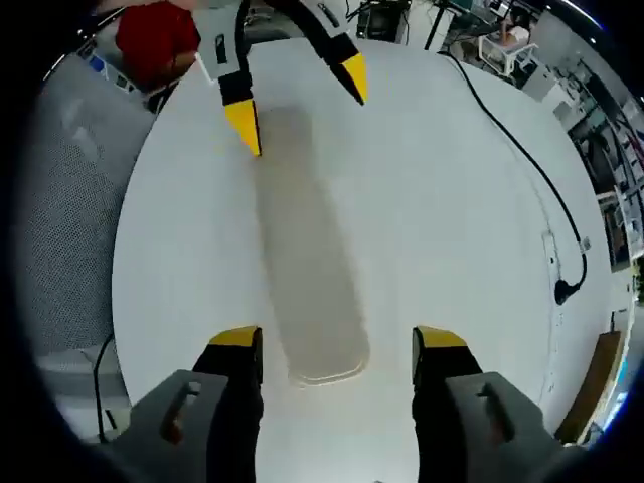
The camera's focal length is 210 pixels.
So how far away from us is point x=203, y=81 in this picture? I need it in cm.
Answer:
25.0 cm
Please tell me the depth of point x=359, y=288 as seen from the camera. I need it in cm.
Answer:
16.7 cm
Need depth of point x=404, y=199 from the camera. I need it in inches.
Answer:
7.6 in
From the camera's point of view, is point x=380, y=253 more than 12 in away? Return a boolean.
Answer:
false
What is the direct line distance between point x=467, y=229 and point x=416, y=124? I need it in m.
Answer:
0.145 m
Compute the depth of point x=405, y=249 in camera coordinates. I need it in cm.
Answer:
17.8 cm
